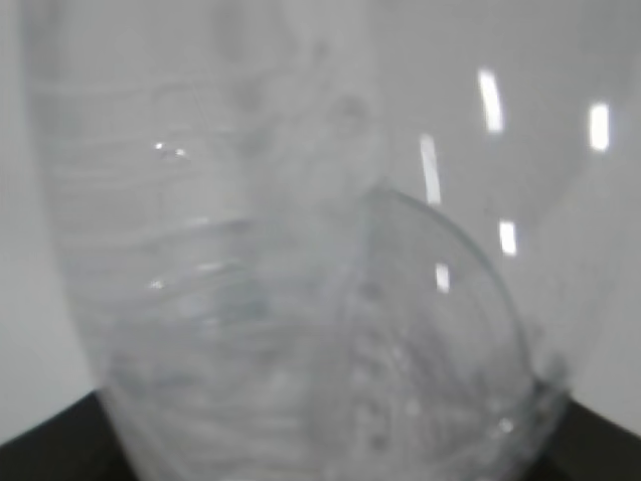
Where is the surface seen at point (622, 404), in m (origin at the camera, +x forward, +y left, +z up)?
(0.305, -0.183, -0.099)

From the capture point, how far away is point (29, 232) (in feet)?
1.310

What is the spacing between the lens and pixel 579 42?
43.2cm

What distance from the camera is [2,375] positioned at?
375 millimetres

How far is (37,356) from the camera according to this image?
1.310 ft

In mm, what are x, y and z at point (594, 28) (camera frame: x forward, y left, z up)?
(438, -245, 190)

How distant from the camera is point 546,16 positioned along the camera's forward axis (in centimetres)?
44.0

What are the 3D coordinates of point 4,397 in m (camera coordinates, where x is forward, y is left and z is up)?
(0.376, 0.236, -0.117)

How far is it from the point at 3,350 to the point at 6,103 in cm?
18.8

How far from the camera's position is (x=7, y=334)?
1.240ft

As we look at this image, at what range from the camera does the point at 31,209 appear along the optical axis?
1.316 feet

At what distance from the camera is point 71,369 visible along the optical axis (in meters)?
0.415

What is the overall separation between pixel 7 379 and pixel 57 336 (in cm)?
4.8

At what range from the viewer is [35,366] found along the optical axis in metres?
0.396

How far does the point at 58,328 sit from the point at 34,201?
0.348 ft

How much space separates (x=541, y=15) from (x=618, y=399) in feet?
1.080
